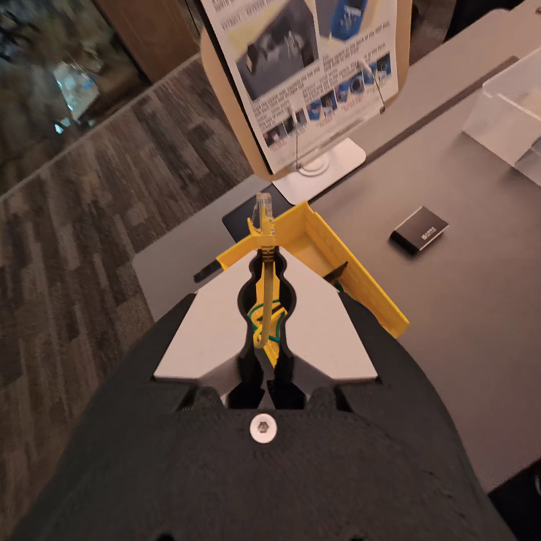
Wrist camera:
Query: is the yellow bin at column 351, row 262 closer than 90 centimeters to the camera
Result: yes
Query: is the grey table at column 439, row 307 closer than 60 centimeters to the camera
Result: yes
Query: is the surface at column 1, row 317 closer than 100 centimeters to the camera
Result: no
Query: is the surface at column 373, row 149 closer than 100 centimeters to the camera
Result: yes
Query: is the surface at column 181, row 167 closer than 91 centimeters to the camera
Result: no
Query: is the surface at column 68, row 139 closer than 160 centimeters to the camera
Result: no
